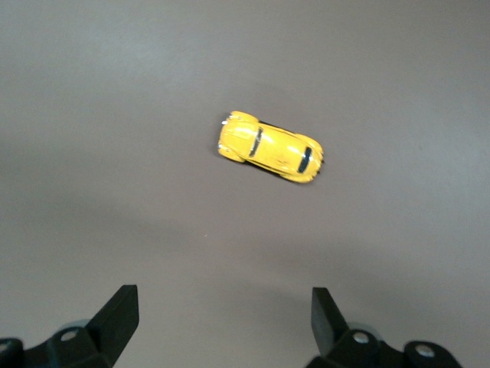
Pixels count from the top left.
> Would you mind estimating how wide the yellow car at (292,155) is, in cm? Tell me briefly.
In reality, the yellow car at (292,155) is 4.2 centimeters wide.
